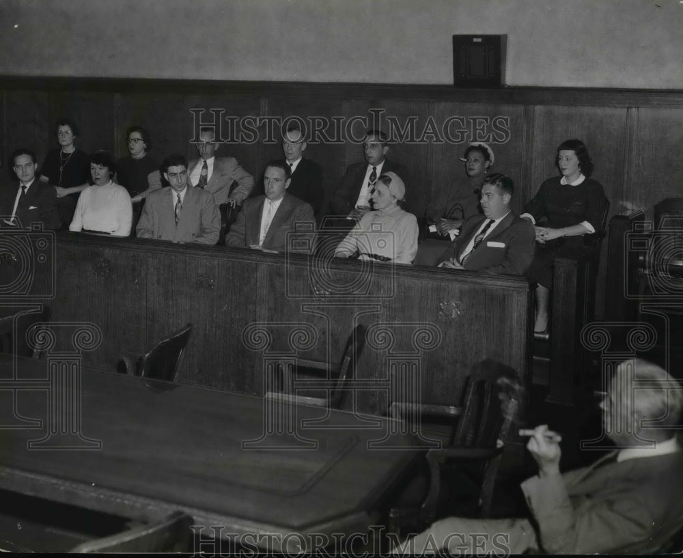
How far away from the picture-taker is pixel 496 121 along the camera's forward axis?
292 inches

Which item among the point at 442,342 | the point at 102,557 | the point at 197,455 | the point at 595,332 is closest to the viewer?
the point at 102,557

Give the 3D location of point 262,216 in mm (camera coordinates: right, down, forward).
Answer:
(-502, -400, 5855)

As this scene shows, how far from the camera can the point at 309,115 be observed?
317 inches

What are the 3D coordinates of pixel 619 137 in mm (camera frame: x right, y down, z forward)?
(2121, -1077, 7008)

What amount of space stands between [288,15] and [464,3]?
159cm

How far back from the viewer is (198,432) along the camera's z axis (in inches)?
124

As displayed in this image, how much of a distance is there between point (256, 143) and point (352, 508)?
5.99m

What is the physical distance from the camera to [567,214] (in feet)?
21.4

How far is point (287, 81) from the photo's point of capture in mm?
8047

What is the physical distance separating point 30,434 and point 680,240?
4.63 meters

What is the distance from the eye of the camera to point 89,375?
373 centimetres

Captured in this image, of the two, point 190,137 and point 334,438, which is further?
point 190,137

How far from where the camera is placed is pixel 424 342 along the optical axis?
4566mm

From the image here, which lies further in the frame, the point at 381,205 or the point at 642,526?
the point at 381,205

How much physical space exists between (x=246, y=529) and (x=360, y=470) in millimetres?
491

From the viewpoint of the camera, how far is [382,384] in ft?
15.3

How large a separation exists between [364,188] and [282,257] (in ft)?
8.40

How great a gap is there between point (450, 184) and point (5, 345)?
384 centimetres

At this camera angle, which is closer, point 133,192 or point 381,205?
point 381,205

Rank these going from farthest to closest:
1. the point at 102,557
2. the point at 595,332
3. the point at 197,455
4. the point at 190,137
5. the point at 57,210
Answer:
the point at 190,137 → the point at 57,210 → the point at 595,332 → the point at 197,455 → the point at 102,557

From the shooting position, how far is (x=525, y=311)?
430 centimetres

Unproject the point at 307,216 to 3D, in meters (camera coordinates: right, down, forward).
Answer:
(-0.22, -0.40, 5.83)
